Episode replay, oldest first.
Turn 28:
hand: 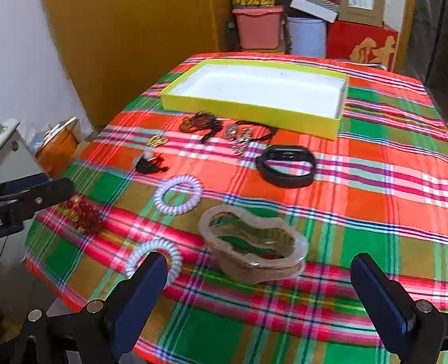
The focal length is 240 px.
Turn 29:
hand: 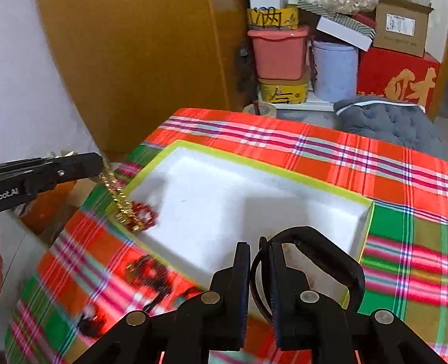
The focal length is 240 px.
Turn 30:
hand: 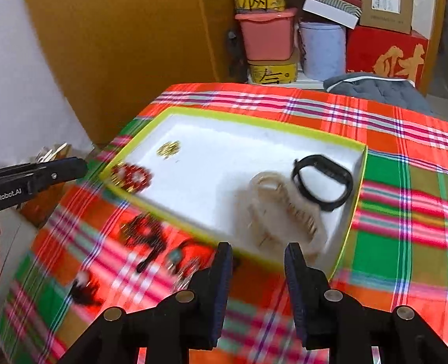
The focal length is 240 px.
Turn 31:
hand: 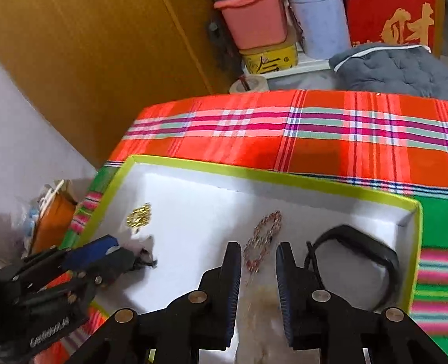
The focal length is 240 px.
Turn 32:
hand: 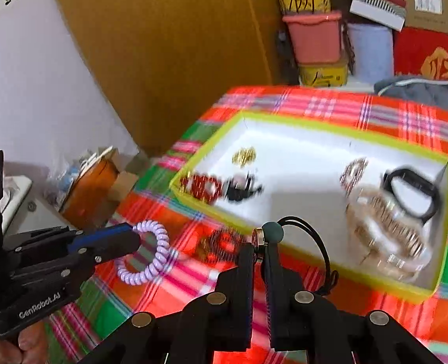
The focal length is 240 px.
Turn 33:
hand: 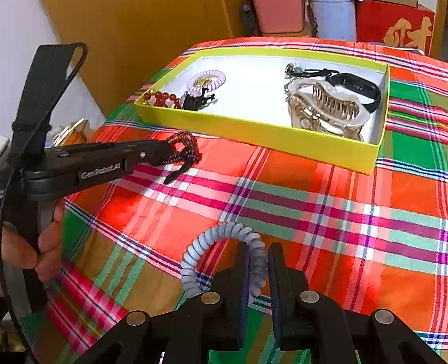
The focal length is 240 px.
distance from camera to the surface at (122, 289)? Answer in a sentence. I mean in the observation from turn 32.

The distance from the camera to the surface at (122, 289) comes out to 0.239 m.

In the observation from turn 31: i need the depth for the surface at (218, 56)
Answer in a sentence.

The camera sees the surface at (218, 56) at a depth of 0.722 m.

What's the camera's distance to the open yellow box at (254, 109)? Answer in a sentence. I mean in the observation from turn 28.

The open yellow box at (254, 109) is at a depth of 0.305 m.

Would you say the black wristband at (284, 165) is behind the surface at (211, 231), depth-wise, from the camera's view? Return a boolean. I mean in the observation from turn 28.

True

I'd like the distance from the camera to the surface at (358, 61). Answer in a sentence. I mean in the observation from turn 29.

The camera sees the surface at (358, 61) at a depth of 0.797 m.

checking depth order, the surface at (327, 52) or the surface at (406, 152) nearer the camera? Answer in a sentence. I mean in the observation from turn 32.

Comparing the surface at (327, 52) with the surface at (406, 152), the nearer to the camera is the surface at (406, 152).

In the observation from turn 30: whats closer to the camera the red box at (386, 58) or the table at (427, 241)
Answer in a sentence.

Between the red box at (386, 58) and the table at (427, 241), the lens is nearest to the table.

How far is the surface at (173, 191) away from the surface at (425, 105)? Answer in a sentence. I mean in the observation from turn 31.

Measured point to point, the surface at (173, 191) and the surface at (425, 105) are 0.288 m apart.

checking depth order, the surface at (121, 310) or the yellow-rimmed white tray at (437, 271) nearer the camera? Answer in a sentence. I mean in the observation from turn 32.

From the camera's viewpoint, the closer of the surface at (121, 310) and the yellow-rimmed white tray at (437, 271) is the yellow-rimmed white tray at (437, 271).

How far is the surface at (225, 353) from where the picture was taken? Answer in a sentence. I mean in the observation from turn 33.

The range from the camera to the surface at (225, 353) is 0.121 m.

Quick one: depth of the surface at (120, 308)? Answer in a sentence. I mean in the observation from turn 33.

The surface at (120, 308) has a depth from the camera of 0.158 m.

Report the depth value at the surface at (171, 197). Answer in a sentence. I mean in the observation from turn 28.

Seen from the camera, the surface at (171, 197) lies at a depth of 0.262 m.

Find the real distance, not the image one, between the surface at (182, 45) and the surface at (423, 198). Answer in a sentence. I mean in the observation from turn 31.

The distance separating the surface at (182, 45) and the surface at (423, 198) is roughly 0.621 m.

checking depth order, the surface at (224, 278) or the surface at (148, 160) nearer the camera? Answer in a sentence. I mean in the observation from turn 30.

In the depth comparison of the surface at (224, 278) and the surface at (148, 160), the closer one is the surface at (224, 278).

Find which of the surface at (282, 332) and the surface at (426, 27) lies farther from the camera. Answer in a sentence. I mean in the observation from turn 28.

As for the surface at (282, 332) and the surface at (426, 27), the farther away is the surface at (426, 27).

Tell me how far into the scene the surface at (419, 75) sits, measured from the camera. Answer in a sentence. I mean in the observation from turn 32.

Looking through the camera, the surface at (419, 75) is about 0.718 m away.

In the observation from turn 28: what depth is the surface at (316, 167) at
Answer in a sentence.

The surface at (316, 167) lies at roughly 0.243 m from the camera.

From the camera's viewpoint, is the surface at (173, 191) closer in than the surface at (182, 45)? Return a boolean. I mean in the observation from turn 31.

True

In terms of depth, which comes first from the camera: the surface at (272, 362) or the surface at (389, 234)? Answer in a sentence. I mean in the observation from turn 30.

Between the surface at (272, 362) and the surface at (389, 234), the one closer to the camera is the surface at (272, 362).

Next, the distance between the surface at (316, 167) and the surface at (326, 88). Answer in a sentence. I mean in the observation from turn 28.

The segment joining the surface at (316, 167) and the surface at (326, 88) has a length of 0.208 m.

